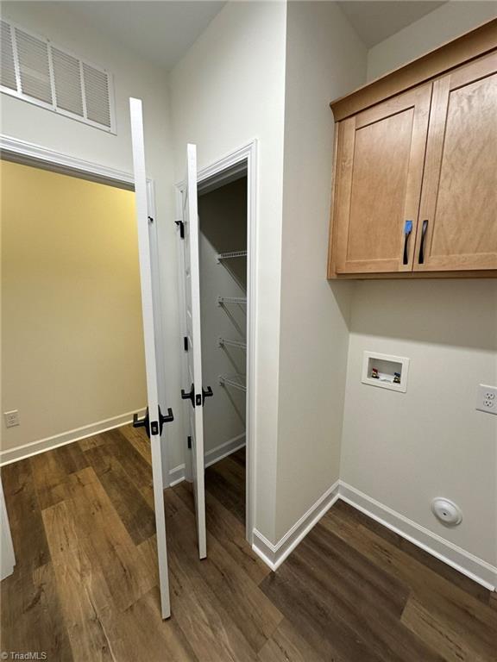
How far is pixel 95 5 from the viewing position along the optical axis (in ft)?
3.94

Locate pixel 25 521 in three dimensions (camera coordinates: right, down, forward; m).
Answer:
(-1.45, 1.24, 1.65)

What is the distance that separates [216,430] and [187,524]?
718 mm

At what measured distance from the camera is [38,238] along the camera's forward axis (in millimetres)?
2199

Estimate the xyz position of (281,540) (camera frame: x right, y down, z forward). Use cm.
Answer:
(18, 116, 141)

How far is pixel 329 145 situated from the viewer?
1298mm

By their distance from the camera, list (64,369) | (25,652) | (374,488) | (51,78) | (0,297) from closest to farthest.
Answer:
(25,652) → (51,78) → (374,488) → (0,297) → (64,369)

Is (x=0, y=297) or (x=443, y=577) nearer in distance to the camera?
(x=443, y=577)

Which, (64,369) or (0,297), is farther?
(64,369)

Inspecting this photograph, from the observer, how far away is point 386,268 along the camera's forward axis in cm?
122

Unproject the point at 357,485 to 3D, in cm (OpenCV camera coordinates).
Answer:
(76, 107, 177)

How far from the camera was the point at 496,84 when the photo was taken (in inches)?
36.0

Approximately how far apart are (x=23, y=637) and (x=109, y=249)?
2.65m

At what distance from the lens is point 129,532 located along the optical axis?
159 centimetres

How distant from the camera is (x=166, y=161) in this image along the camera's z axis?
168 centimetres

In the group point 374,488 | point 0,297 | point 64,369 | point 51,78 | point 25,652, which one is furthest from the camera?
point 64,369

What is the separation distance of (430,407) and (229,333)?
58.3 inches

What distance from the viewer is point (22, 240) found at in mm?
2127

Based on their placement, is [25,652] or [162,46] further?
[162,46]

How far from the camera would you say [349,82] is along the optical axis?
52.9 inches

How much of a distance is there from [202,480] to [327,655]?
84cm

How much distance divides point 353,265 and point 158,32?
5.25 feet

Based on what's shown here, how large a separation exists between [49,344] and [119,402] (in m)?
0.92
